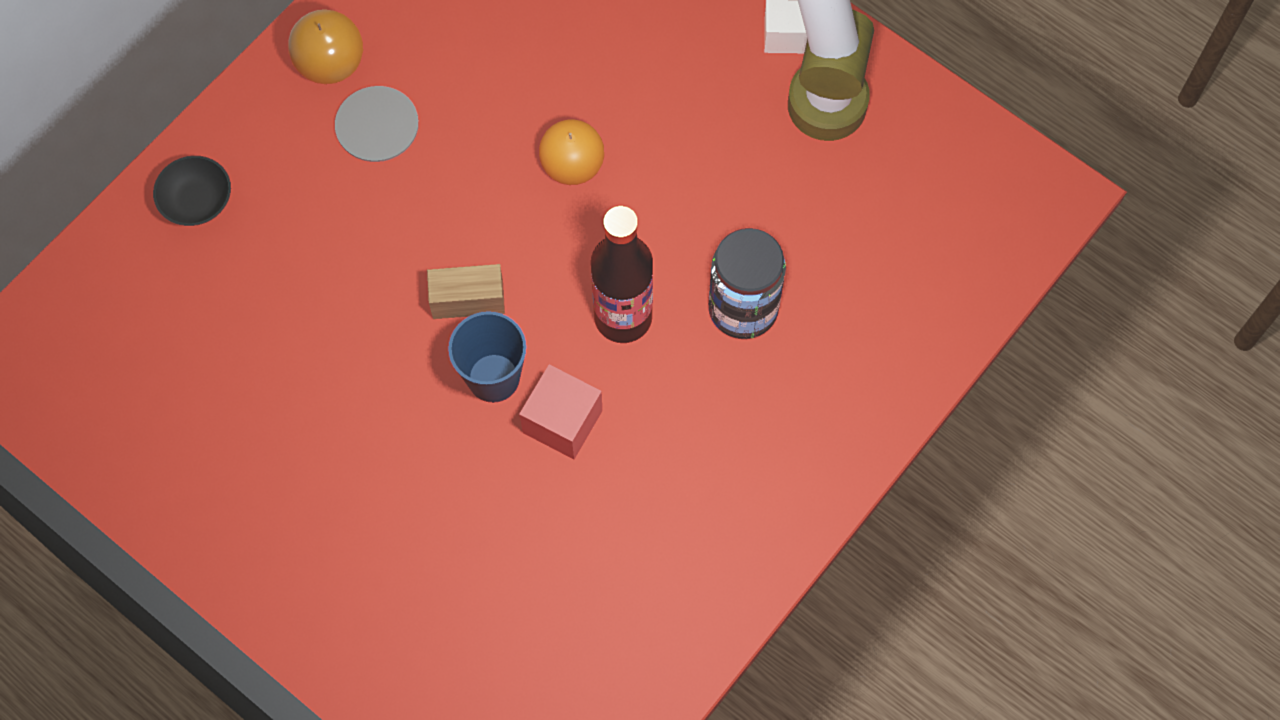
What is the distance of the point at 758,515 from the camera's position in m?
1.913

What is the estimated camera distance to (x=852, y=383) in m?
1.961

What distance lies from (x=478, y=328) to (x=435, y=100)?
300 mm

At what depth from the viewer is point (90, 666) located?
2530mm

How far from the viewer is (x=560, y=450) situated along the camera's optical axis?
1.928m

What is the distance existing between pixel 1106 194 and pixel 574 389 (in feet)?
1.985

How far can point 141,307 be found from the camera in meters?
1.992

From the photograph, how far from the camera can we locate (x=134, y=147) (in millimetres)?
2618

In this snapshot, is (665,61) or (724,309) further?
(665,61)

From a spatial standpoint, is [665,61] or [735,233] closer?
[735,233]

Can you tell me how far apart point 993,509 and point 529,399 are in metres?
0.933

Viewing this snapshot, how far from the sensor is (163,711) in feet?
8.233

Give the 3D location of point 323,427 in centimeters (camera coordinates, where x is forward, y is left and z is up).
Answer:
(194.5, 31.7, -6.8)

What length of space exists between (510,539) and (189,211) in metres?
0.492

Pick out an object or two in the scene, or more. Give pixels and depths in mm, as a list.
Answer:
- jar (746, 283): 1862 mm
- bowl (192, 190): 2034 mm

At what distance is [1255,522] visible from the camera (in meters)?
2.597

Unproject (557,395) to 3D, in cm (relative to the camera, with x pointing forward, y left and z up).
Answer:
(189.5, 8.1, -3.5)

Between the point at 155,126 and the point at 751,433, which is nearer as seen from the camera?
the point at 751,433
